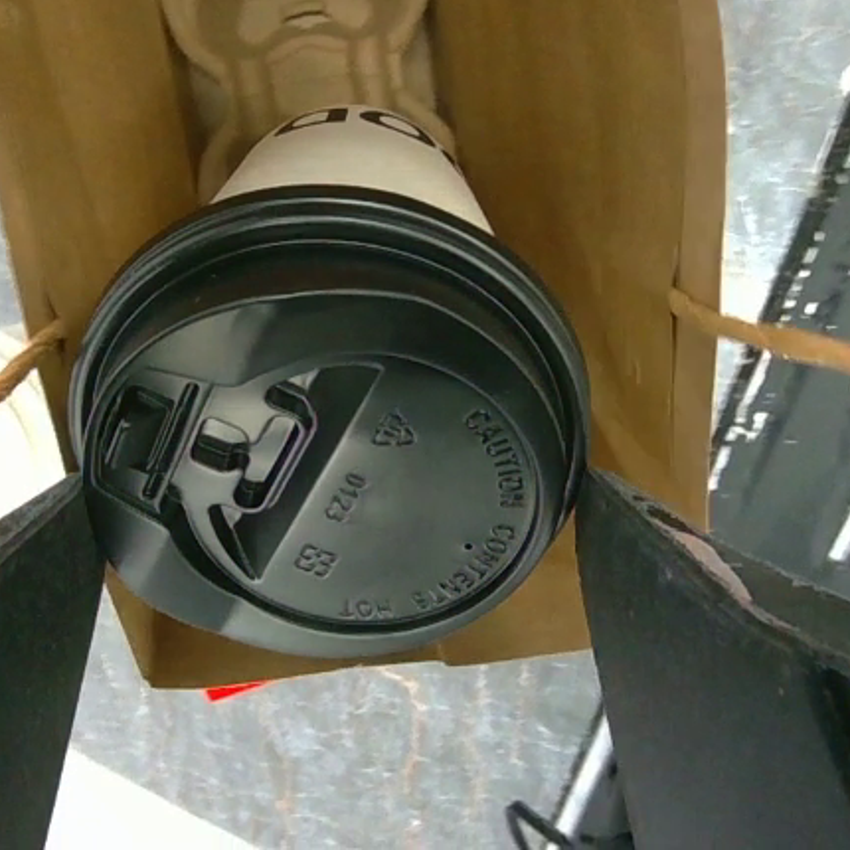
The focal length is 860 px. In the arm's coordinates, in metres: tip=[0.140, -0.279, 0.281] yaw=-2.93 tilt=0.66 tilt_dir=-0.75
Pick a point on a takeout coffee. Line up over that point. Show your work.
Takeout coffee: pixel (329, 386)
Going straight down, the gripper lands at: (340, 485)
Error right in the picture ≈ 0.005 m
Error up in the picture ≈ 0.024 m
Picture right, in the arm's axes = (cos(yaw), sin(yaw)) = (cos(-2.93), sin(-2.93)) = (-0.978, -0.210)
Picture up, in the arm's axes = (-sin(yaw), cos(yaw)) = (0.210, -0.978)
Move = error right · picture right + error up · picture up = 0.005 · (-0.978, -0.210) + 0.024 · (0.210, -0.978) = (0.000, -0.025) m
Target = tip + move = (0.140, -0.279) + (0.000, -0.025) = (0.140, -0.304) m
Distance to move = √(0.000² + (-0.025)²) = 0.025 m
Already lined up (within 0.02 m)? 0.025 ≥ 0.02, so no
